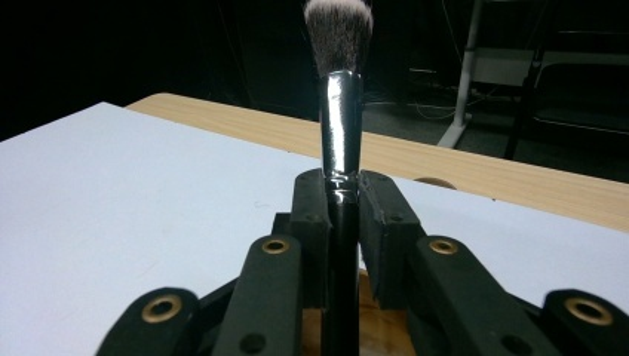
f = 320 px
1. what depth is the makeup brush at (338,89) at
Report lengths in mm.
Around 91 millimetres
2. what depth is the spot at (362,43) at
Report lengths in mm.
Around 91 millimetres
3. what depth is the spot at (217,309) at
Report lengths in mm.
Around 64 millimetres
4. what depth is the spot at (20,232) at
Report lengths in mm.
Around 290 millimetres
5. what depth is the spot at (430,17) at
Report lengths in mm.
Around 1693 millimetres
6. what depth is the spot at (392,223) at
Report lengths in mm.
Around 70 millimetres
